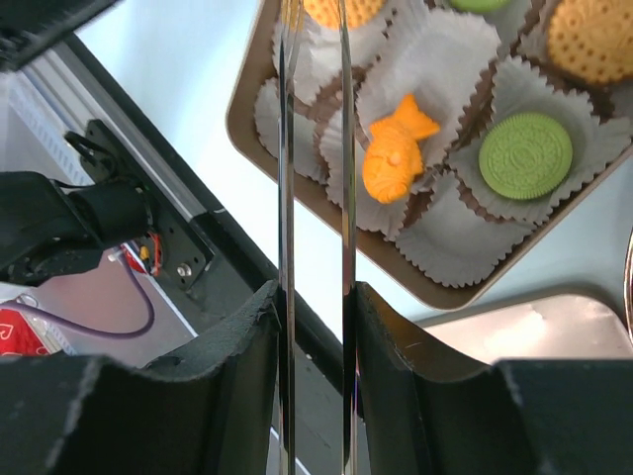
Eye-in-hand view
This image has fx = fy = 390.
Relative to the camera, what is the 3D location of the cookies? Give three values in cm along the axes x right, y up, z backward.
(4.4, 5.2, -22.1)

